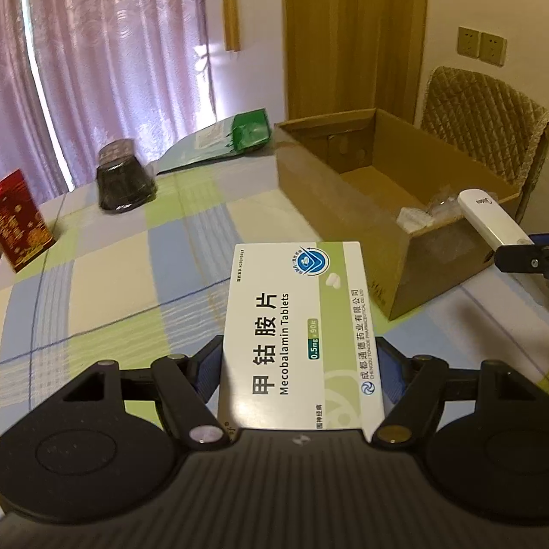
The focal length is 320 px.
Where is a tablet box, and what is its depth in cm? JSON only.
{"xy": [297, 333], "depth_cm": 14.0}
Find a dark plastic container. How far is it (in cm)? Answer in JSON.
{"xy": [124, 178], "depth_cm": 51.9}
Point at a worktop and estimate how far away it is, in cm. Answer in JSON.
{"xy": [106, 290], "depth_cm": 40.4}
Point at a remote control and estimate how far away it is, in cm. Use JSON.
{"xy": [493, 228], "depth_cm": 20.4}
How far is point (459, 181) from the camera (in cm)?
43.3
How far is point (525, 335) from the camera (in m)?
0.333
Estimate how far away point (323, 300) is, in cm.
15.0
